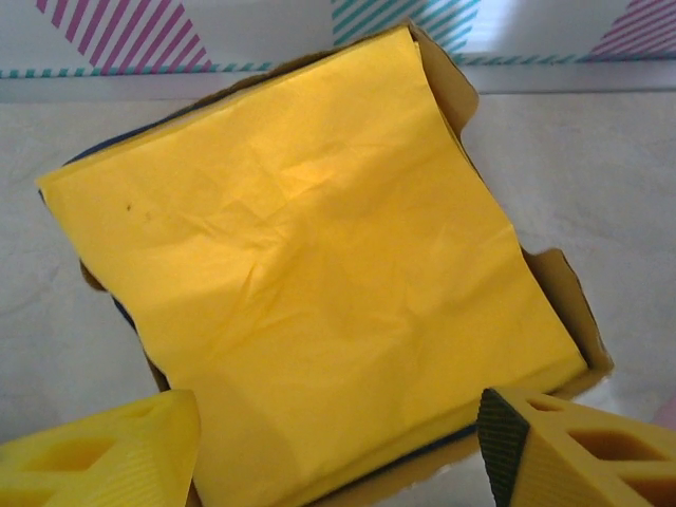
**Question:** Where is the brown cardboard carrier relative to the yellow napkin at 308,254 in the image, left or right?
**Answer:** right

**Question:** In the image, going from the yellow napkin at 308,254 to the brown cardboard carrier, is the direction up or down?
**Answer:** up

